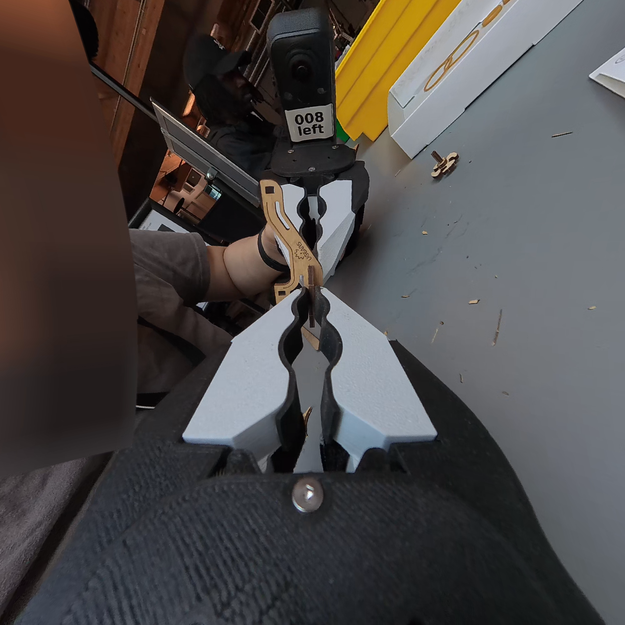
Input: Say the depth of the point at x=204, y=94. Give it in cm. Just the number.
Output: 100
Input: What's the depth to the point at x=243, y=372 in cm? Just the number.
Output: 8
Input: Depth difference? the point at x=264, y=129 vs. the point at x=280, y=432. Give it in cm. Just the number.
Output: 107
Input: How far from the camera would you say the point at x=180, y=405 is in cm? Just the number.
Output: 7
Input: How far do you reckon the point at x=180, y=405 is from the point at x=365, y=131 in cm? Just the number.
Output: 48
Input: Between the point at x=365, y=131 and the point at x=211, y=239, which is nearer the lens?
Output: point at x=365, y=131
